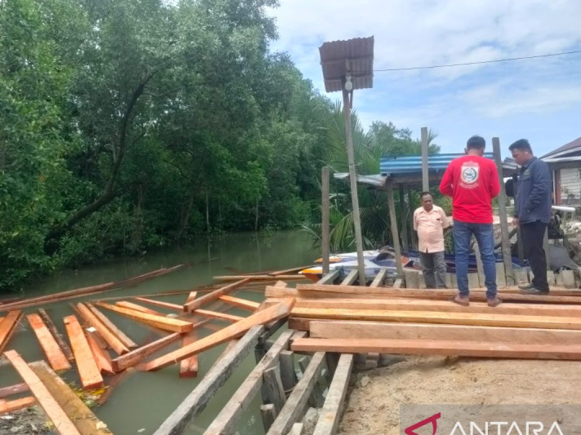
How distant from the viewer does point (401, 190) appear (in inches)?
390

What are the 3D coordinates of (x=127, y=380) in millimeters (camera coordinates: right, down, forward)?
(-1980, 1984, 5787)

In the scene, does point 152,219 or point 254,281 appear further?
point 152,219

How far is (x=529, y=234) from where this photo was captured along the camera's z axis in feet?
16.8

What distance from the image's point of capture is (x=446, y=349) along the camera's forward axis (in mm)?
3757

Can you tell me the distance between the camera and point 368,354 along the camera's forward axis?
14.8 ft

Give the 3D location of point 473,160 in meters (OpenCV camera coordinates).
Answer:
(1.88, -0.58, 4.83)

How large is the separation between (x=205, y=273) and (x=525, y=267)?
32.7 ft

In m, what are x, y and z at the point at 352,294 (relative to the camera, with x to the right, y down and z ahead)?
(0.69, 0.87, 5.31)

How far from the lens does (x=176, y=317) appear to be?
8.25 metres

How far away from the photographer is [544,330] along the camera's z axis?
386 centimetres

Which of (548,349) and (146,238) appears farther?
(146,238)

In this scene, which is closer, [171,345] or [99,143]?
[171,345]

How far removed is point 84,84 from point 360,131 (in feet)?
27.5

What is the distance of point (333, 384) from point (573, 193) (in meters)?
21.5

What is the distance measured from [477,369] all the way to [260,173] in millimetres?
19181

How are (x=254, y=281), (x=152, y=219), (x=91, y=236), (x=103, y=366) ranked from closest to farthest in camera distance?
1. (x=103, y=366)
2. (x=254, y=281)
3. (x=91, y=236)
4. (x=152, y=219)

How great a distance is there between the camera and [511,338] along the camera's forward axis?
389cm

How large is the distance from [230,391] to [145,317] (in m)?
3.18

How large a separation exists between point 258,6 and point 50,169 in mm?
9795

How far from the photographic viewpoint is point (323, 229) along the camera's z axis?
7.20m

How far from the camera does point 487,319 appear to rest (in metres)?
4.15

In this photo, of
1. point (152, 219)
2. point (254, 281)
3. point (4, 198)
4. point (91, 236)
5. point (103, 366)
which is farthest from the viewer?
point (152, 219)
